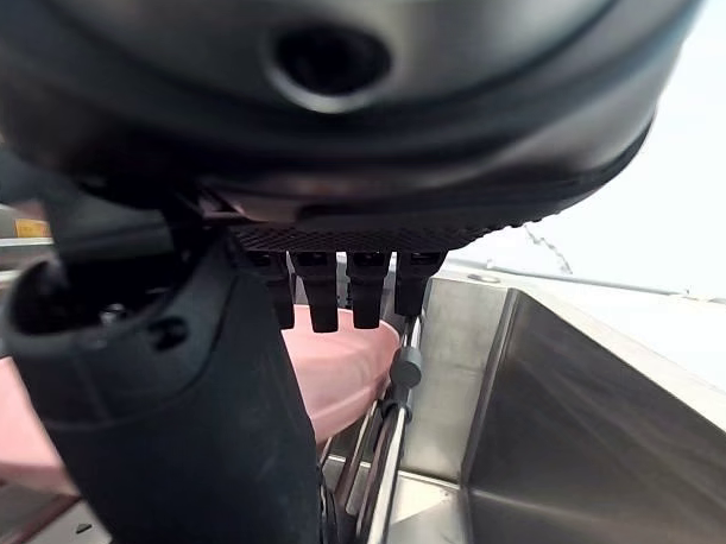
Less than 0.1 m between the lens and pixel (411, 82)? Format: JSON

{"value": true}

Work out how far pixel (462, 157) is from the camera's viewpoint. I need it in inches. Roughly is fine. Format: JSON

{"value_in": 2}

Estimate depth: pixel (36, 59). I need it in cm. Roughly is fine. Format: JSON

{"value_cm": 4}

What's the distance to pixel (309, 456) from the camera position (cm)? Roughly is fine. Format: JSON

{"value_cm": 8}

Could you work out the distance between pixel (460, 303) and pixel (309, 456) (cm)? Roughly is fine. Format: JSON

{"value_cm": 31}

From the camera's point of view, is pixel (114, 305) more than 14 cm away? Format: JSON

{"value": false}

